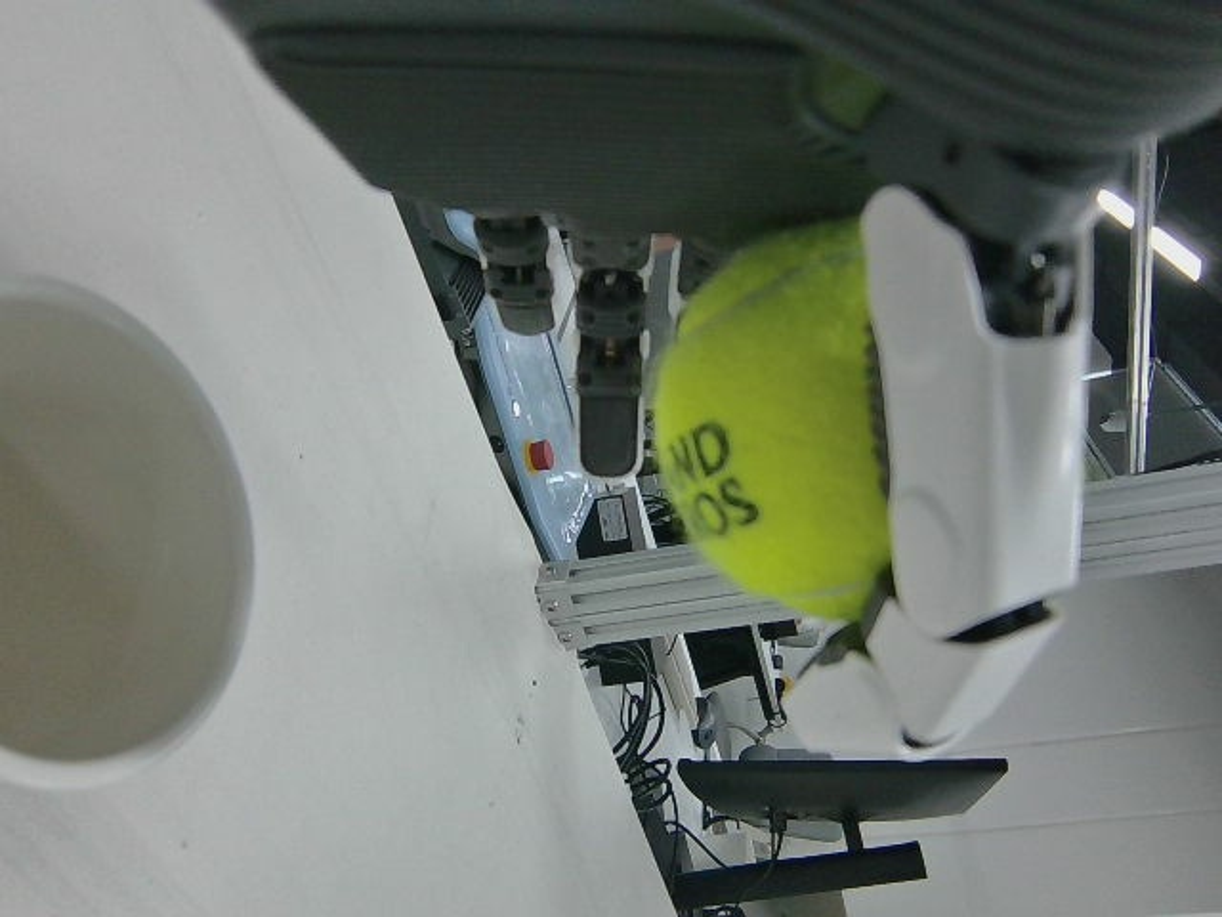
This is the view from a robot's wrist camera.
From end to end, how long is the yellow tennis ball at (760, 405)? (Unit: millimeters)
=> 44 mm end to end.
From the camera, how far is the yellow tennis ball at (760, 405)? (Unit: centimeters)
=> The camera is 9.9 cm from the yellow tennis ball at (760, 405).
